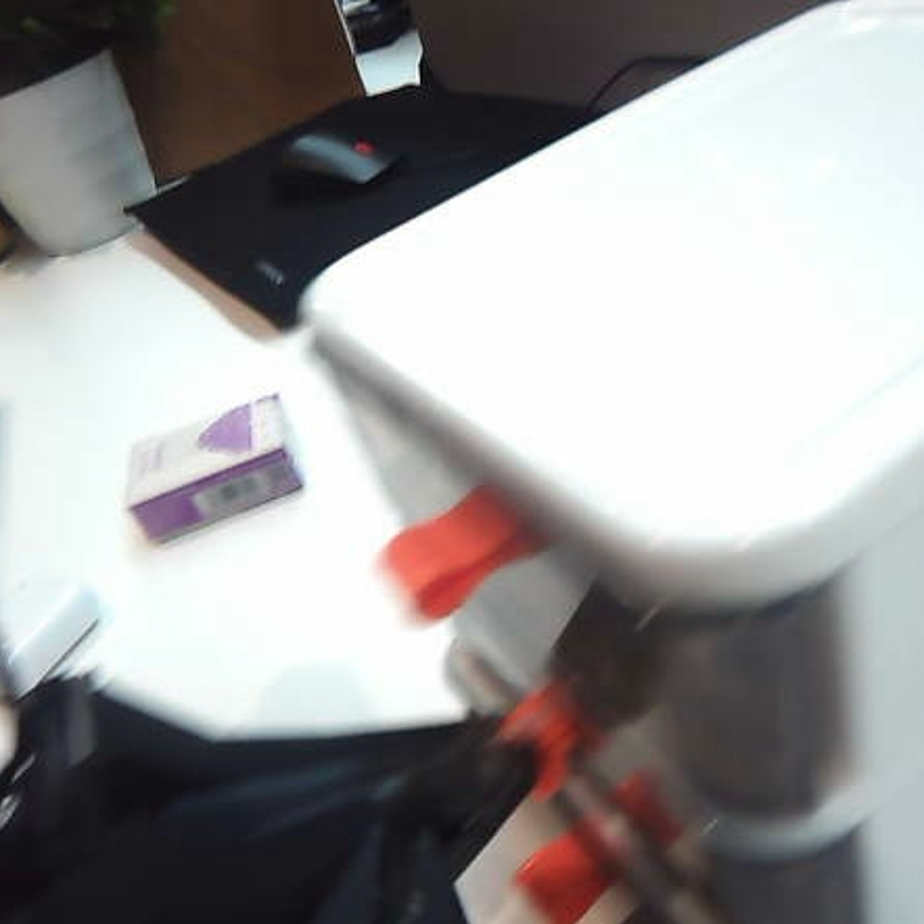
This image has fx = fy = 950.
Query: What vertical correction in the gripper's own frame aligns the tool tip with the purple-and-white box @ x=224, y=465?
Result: down: 12.6 cm
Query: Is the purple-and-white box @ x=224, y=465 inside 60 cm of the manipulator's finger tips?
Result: yes
